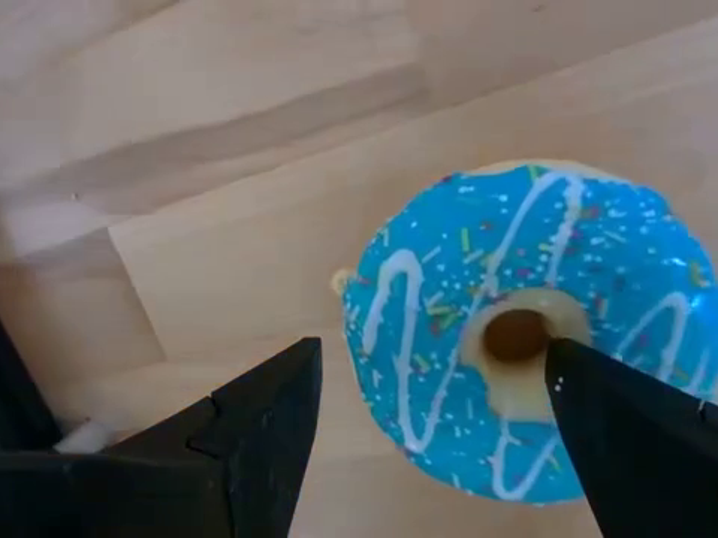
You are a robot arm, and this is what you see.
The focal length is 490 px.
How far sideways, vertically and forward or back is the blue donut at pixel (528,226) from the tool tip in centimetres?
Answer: Right: 2.2 cm / up: 3.0 cm / forward: 0.2 cm.
